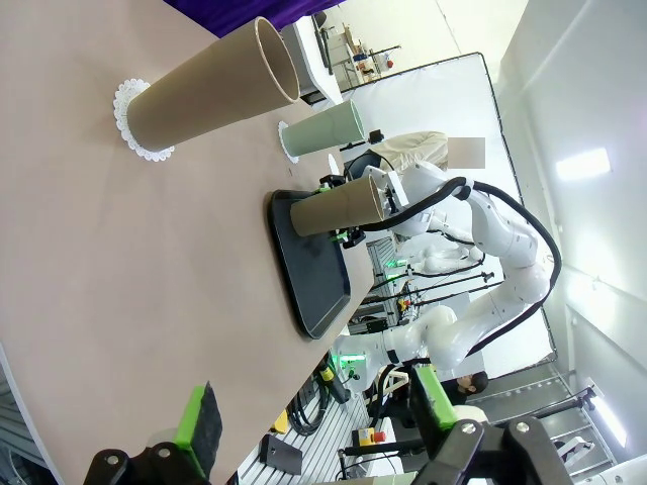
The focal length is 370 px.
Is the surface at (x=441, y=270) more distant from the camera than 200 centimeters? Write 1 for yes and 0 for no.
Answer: 1
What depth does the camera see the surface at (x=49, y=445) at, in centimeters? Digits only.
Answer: 16.2
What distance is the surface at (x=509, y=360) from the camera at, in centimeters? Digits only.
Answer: 327.4
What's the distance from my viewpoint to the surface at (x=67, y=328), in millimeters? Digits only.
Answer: 206
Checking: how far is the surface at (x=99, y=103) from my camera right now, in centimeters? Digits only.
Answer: 27.2
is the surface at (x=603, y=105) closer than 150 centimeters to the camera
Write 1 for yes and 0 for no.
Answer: 0
